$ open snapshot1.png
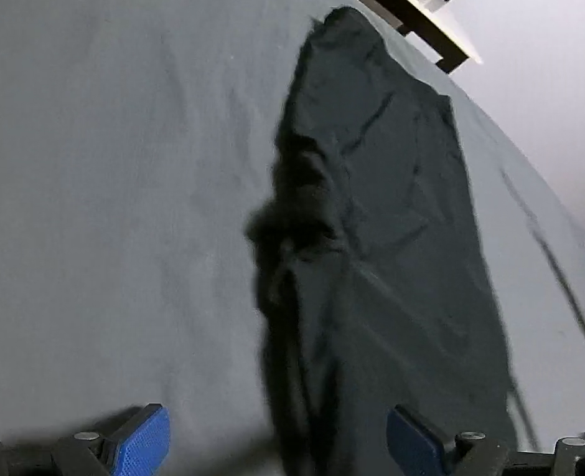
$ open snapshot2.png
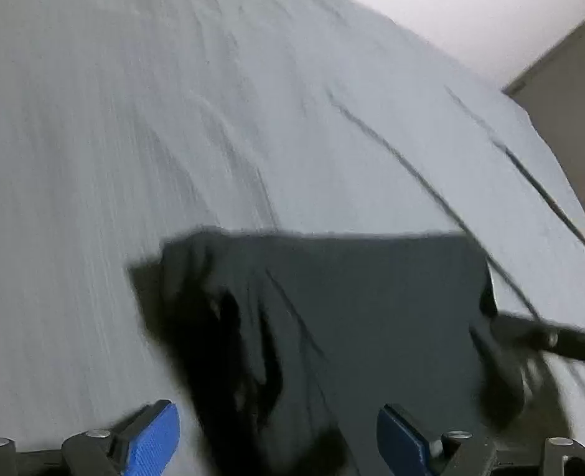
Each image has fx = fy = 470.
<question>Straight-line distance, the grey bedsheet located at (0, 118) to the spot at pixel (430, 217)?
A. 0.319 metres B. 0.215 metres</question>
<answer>B</answer>
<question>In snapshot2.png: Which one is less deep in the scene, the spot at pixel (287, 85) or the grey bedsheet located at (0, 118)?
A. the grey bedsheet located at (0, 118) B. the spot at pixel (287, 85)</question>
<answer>A</answer>
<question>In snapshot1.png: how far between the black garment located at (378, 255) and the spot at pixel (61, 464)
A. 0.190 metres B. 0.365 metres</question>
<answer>A</answer>
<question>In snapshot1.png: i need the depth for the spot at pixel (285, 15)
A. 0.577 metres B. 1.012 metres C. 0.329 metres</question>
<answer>C</answer>
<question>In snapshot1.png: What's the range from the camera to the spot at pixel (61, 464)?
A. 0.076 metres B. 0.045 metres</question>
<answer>A</answer>
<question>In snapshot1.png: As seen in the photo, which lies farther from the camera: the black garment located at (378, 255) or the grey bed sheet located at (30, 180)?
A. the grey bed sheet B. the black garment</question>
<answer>B</answer>
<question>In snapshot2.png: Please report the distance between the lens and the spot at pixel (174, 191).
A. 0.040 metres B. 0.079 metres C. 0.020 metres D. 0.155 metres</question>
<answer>D</answer>
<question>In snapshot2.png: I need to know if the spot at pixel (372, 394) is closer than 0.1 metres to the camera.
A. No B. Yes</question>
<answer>A</answer>
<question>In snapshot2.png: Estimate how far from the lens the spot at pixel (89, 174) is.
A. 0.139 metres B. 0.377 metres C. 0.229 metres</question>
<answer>A</answer>
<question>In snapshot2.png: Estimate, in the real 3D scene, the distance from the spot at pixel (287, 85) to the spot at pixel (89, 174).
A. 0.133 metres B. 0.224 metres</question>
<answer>A</answer>
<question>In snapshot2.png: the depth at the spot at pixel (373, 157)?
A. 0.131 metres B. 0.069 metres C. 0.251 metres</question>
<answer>C</answer>
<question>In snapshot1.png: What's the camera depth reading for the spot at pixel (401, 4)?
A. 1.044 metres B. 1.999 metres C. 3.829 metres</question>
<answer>A</answer>
